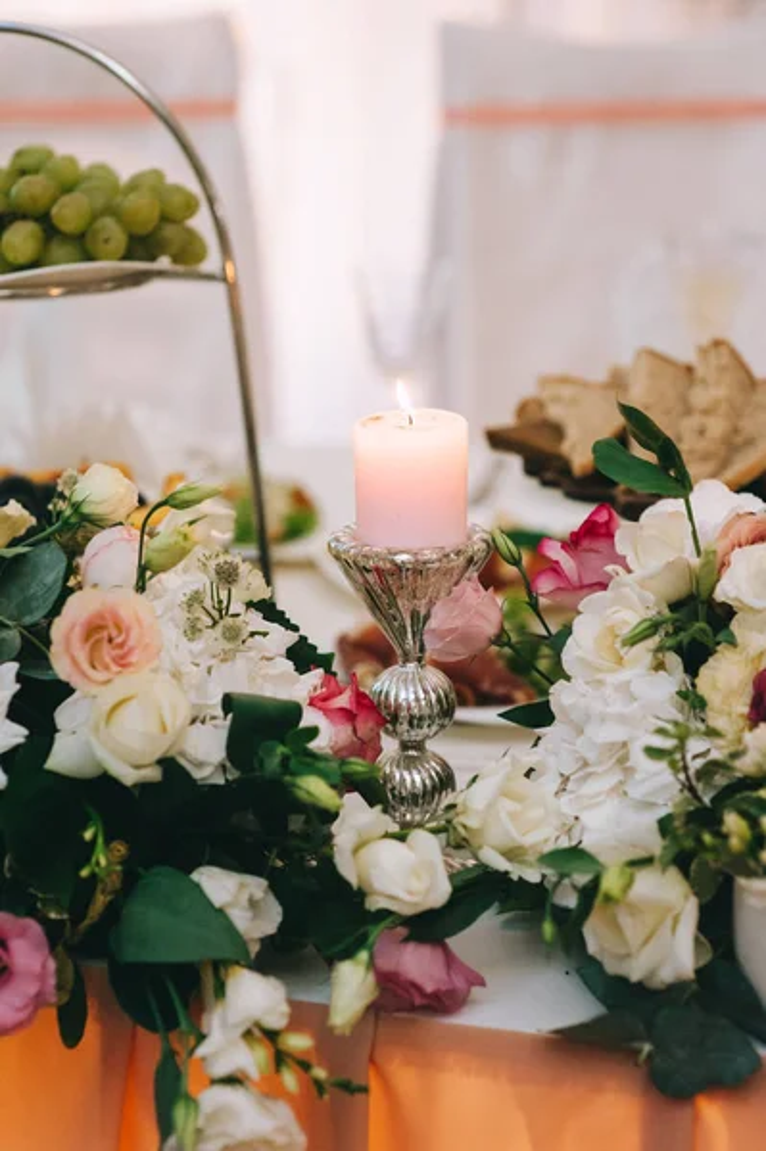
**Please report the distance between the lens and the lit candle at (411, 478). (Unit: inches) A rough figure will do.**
45 in

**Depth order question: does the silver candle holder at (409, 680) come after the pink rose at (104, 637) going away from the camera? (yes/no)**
Yes

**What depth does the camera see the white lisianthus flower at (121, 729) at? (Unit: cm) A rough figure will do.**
101 cm

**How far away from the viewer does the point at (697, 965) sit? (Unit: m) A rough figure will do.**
1.05 m

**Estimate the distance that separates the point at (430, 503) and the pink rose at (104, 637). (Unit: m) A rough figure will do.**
0.21 m

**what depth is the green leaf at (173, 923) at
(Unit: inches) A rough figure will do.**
41 in

